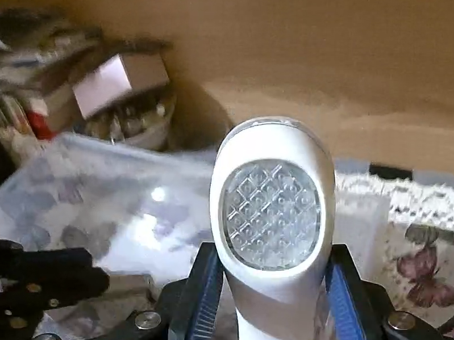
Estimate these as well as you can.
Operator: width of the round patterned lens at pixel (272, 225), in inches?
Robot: 1
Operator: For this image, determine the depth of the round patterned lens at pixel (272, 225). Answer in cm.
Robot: 10
